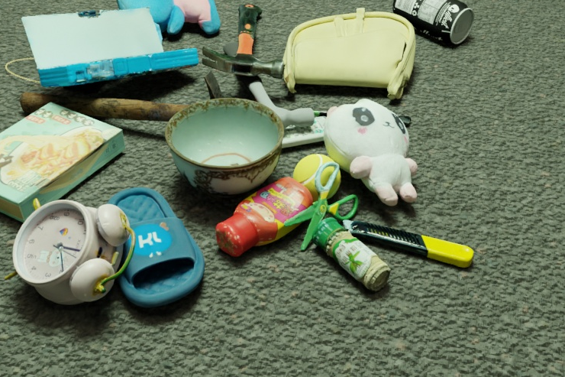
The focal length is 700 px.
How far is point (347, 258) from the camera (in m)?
0.845
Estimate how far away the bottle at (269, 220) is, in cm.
90.3
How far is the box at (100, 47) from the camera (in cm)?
111.1
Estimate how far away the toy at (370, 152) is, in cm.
98.2
